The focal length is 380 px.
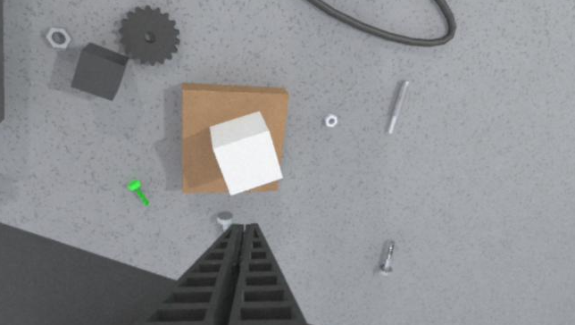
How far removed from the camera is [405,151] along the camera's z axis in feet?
1.226

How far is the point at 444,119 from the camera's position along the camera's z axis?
366mm

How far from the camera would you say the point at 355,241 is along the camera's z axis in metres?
0.415

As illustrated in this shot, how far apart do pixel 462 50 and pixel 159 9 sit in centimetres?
25.7

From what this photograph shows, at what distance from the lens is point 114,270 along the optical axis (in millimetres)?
1248

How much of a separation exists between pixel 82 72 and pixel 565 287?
0.668 metres

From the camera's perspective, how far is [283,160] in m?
0.346

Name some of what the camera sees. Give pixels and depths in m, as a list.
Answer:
- bolt (135, 187): 0.314 m
- cube (99, 71): 0.250 m
- box (220, 110): 0.288 m
- gear (152, 24): 0.261 m
- nut (332, 122): 0.336 m
- block (245, 153): 0.265 m

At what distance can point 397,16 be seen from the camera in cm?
30.7

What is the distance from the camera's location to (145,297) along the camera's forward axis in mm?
1331

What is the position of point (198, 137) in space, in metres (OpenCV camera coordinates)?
(-0.069, -0.019, 0.295)

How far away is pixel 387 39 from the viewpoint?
0.309 meters

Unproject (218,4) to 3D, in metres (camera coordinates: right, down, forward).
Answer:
(-0.050, -0.115, 0.271)
